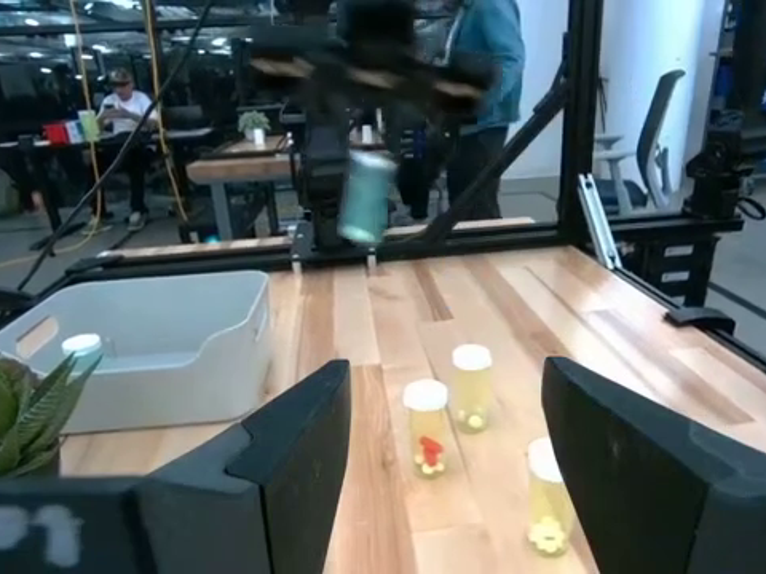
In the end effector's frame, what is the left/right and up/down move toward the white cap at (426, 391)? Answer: Go 0.4 cm to the right and 12.1 cm down.
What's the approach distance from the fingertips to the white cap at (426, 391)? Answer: The white cap at (426, 391): 19.8 cm.
